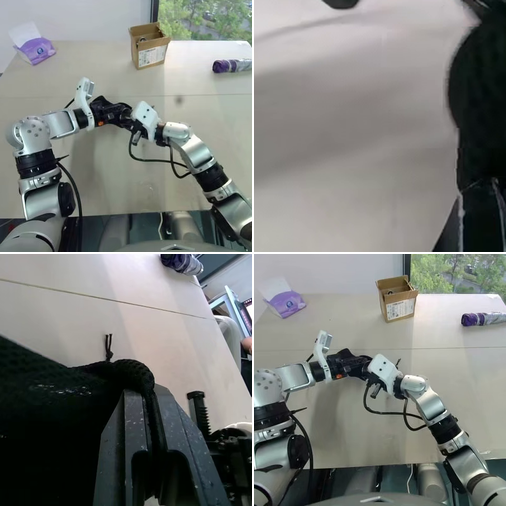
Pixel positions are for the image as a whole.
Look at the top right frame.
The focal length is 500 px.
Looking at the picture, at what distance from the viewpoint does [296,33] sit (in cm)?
24.1

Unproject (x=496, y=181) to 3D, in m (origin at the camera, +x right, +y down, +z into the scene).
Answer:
(0.021, 0.010, 0.087)

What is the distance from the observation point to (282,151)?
0.188 m

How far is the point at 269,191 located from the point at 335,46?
8.2 cm

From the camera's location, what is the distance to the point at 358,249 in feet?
0.501

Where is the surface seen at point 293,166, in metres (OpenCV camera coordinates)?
(-0.030, 0.015, 0.182)

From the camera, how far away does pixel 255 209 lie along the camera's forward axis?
169 millimetres

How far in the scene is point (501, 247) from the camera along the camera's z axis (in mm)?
64

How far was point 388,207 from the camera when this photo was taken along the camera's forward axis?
0.536 feet

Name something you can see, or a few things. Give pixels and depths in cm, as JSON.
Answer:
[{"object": "pouch", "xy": [503, 92], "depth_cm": 8.7}]

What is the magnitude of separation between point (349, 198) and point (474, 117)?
8.6cm

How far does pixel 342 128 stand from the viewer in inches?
7.60

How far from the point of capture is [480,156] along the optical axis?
92mm
